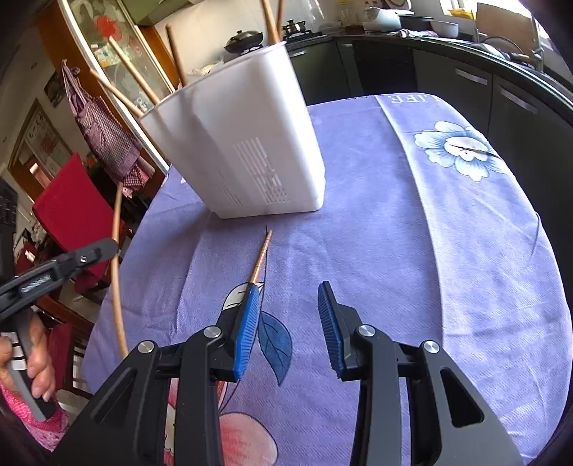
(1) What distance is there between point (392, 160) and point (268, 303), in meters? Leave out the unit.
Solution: 0.21
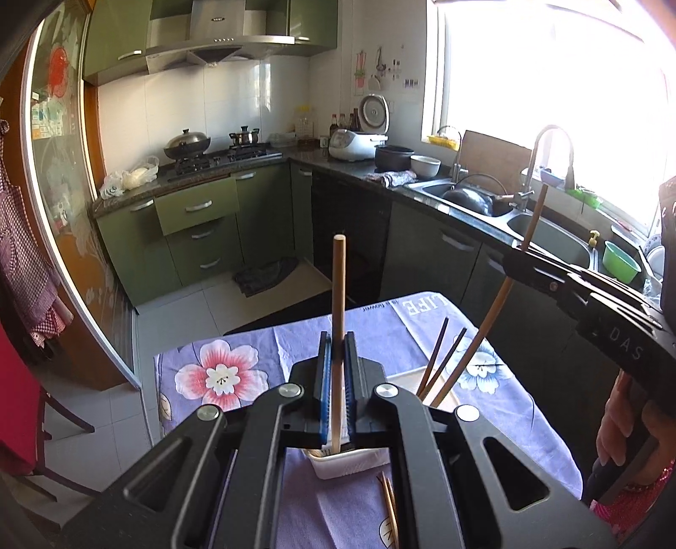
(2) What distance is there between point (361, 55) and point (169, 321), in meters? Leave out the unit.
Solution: 2.22
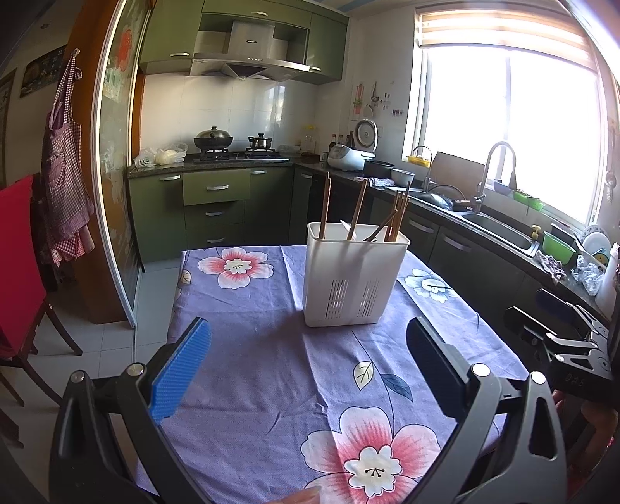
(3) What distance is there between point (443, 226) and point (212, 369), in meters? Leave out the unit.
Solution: 0.90
